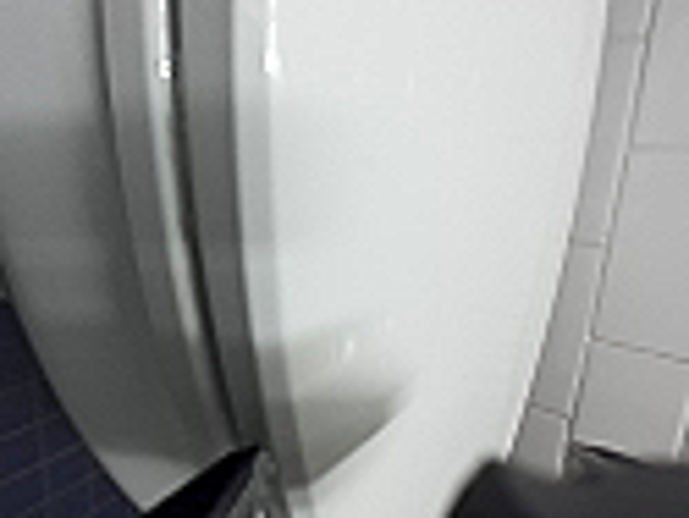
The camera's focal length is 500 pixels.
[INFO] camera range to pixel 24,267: 137 mm.
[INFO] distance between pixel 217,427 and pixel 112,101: 84 mm.
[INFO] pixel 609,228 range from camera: 422 mm.
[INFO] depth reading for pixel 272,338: 117 mm.
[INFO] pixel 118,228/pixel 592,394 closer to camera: Pixel 118,228.
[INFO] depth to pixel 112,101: 105 mm.
